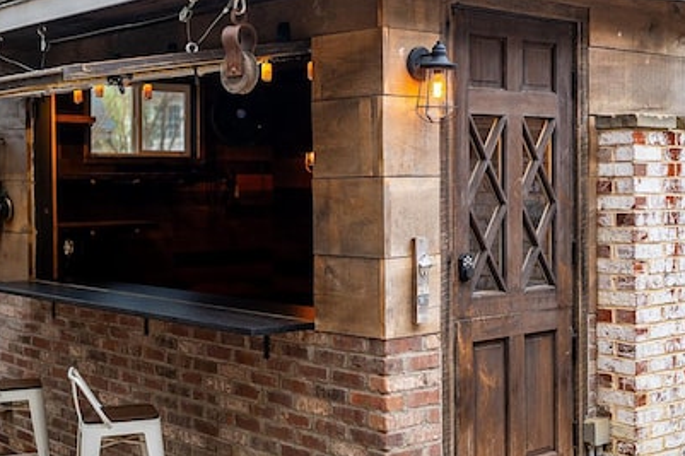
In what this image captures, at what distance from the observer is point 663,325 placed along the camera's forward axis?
5.06m

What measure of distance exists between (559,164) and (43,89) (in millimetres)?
2316

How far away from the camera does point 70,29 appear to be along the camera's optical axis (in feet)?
18.8

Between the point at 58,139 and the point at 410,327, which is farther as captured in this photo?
the point at 58,139

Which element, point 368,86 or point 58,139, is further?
point 58,139

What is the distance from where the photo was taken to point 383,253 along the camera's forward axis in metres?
4.16

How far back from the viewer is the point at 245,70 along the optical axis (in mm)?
4019

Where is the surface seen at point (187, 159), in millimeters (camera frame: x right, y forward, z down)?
(-1146, 8056, -504)

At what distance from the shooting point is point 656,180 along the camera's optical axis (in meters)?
5.03

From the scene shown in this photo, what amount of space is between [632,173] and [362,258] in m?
1.45

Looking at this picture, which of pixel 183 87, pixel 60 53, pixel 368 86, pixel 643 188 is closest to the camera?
pixel 368 86

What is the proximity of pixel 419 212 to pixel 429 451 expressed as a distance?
950 millimetres

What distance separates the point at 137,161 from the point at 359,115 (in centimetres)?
364

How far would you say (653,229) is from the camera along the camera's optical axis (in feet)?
16.4

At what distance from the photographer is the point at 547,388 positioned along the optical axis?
4904mm

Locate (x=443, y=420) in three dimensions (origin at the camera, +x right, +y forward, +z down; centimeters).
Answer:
(40, 441, 78)

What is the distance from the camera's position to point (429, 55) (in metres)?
4.19

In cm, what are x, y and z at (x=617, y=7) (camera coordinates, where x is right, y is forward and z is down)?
(125, 511, -100)

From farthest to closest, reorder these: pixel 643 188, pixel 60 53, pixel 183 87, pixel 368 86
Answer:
pixel 183 87 > pixel 60 53 > pixel 643 188 > pixel 368 86

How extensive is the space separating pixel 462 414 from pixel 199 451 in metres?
1.33

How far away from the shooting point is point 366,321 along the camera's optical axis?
4.21m

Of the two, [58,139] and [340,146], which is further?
[58,139]

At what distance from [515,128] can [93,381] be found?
8.57 feet
